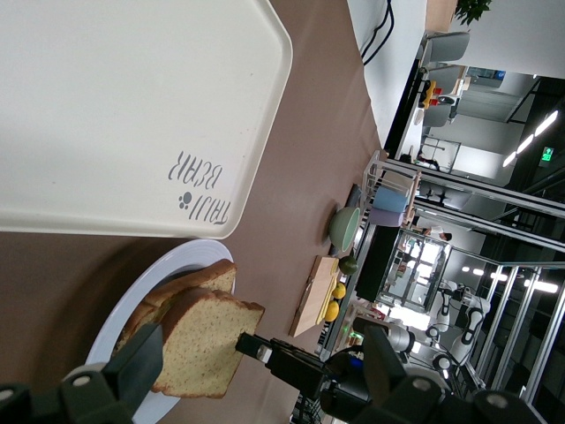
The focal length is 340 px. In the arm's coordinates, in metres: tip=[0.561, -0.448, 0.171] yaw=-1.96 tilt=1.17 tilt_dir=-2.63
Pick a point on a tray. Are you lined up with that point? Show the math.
Tray: pixel (138, 105)
Spot straight below the gripper: (37, 232)
Offset right in the image: about 0.106 m
Offset up in the image: about 0.050 m
Image right, in the arm's axes = (cos(yaw), sin(yaw)) = (cos(-1.96), sin(-1.96)) = (-0.379, -0.925)
Image up, in the arm's axes = (-sin(yaw), cos(yaw)) = (0.925, -0.379)
Move = offset right * image right + offset up * image up = 0.106 * (-0.379, -0.925) + 0.050 * (0.925, -0.379) = (0.006, -0.117) m
New position = tip + move = (0.561, -0.448) + (0.006, -0.117) = (0.567, -0.565) m
Distance to move = sqrt(0.006^2 + (-0.117)^2) = 0.117 m
Lined up (within 0.02 m)? 0.117 >= 0.02, so no
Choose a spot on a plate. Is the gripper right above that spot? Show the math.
Plate: pixel (195, 255)
Spot straight below the gripper: (37, 232)
Offset right in the image: about 0.102 m
Offset up in the image: about -0.105 m
Image right, in the arm's axes = (cos(yaw), sin(yaw)) = (cos(-1.96), sin(-1.96)) = (-0.379, -0.925)
Image up, in the arm's axes = (-sin(yaw), cos(yaw)) = (0.925, -0.379)
Move = offset right * image right + offset up * image up = 0.102 * (-0.379, -0.925) + (-0.105) * (0.925, -0.379) = (-0.136, -0.055) m
New position = tip + move = (0.561, -0.448) + (-0.136, -0.055) = (0.425, -0.503) m
Distance to move = sqrt((-0.136)^2 + (-0.055)^2) = 0.147 m
Lined up (within 0.02 m)? 0.147 >= 0.02, so no
